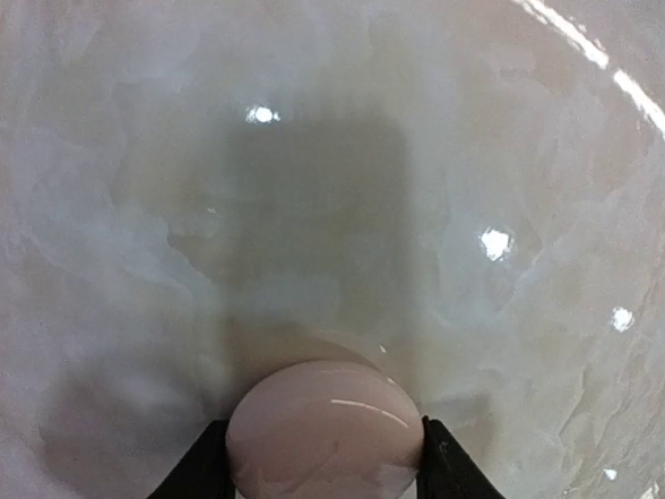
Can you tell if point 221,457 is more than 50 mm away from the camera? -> yep
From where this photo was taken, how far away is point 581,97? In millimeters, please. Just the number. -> 84
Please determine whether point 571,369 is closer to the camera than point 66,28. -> nope
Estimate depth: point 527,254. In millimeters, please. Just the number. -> 92
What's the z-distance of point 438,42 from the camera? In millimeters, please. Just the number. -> 78
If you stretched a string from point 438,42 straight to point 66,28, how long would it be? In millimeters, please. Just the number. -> 90
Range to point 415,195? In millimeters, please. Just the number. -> 86
